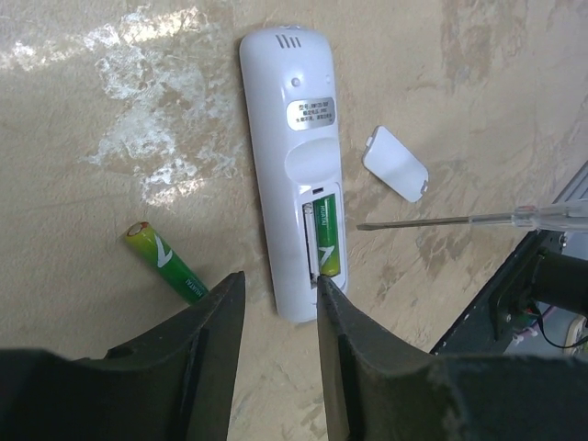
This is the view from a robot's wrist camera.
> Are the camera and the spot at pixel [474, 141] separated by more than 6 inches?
yes
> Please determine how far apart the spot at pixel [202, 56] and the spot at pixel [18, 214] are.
roughly 3.4 inches
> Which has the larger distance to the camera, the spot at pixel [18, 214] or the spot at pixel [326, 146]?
It's the spot at pixel [326, 146].
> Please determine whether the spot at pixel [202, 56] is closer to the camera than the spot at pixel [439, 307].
yes
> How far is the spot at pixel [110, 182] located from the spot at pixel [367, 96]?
That's roughly 5.7 inches.
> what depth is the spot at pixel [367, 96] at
Estimated at 8.1 inches.
